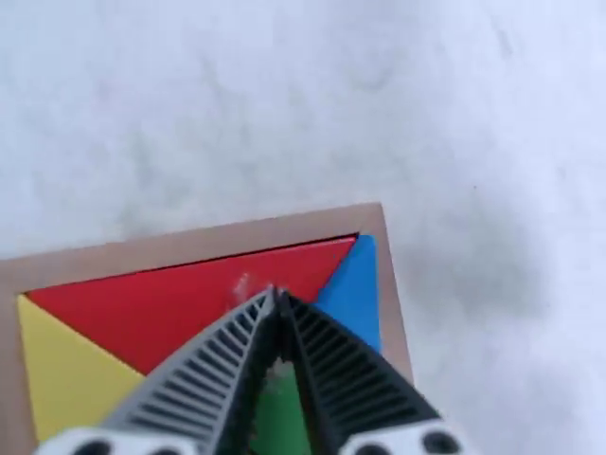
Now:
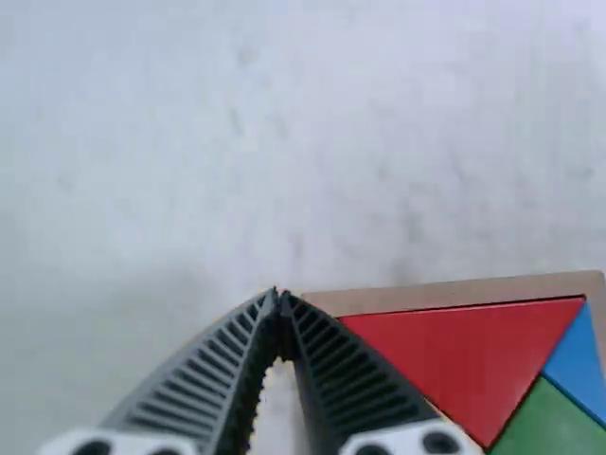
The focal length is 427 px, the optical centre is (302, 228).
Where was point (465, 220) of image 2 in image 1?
[228, 154]
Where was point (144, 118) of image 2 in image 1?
out of view
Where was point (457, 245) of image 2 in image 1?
[219, 186]
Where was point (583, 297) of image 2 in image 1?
[356, 235]
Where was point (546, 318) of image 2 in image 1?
[313, 262]
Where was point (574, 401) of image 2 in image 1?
hidden
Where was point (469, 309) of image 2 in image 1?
[219, 262]
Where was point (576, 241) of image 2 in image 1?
[362, 170]
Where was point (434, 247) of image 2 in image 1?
[188, 190]
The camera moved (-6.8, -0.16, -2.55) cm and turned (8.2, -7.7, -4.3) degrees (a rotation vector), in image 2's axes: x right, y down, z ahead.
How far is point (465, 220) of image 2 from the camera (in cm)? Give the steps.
In image 1: (228, 154)
Lens distortion: small
With the camera's turn undone = (228, 154) rotated by (-8.2, 7.7, 4.3) degrees = (290, 213)
Disparity in x = 290 - 465 = -175 px
Pixels from centre = 290 - 302 = -12 px
Depth = (focal length * move right - pixels from centre * move ahead) / disparity = (427 * (-6.8) - (-12) * (-2.55)) / (-175) = (-2903.6 - 30.6) / (-175) = -2934.2 / (-175) = 16.8 cm
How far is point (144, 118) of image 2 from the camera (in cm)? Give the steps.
In image 1: out of view, so can't triangulate
Estimated depth: about 16.5 cm
